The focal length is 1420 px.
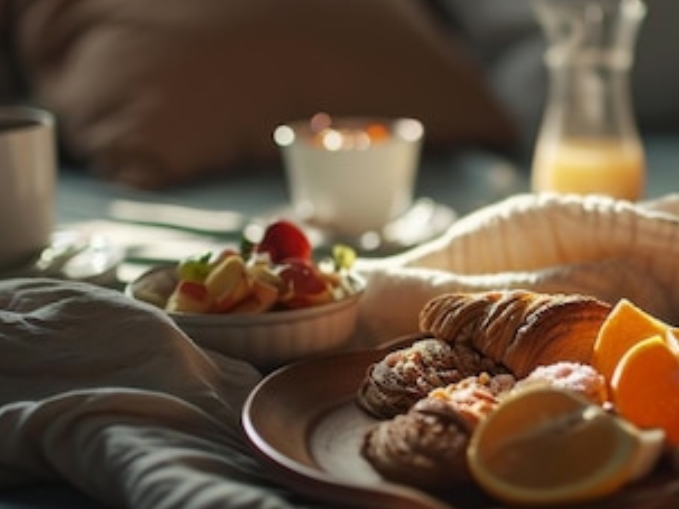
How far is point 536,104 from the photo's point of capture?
199 centimetres

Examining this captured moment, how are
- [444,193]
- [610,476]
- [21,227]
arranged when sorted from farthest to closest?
1. [444,193]
2. [21,227]
3. [610,476]

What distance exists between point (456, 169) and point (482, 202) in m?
0.19

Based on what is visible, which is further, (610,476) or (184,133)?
(184,133)

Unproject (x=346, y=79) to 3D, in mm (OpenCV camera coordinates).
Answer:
(9, -223, 1812)

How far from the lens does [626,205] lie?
1.12 meters

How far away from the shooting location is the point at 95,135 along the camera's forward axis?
1.74 m

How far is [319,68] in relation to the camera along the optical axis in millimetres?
1803

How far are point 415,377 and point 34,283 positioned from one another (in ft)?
1.05

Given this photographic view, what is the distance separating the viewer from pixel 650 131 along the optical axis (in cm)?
201

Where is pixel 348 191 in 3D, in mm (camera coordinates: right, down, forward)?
(9, -63, 1419)

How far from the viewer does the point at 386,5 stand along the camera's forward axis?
1893 mm

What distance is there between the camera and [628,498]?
29.1 inches

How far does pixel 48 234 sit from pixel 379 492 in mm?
652

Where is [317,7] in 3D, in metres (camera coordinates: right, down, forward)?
(-0.03, -0.32, 1.84)

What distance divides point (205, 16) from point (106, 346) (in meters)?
0.88

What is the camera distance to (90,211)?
1.59 m

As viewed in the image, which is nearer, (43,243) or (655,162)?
(43,243)

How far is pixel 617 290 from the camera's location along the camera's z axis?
1.06m

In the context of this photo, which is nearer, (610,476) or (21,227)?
(610,476)

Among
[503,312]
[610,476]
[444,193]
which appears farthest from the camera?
[444,193]

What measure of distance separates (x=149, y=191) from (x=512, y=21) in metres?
0.67

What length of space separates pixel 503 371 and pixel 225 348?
0.22 metres
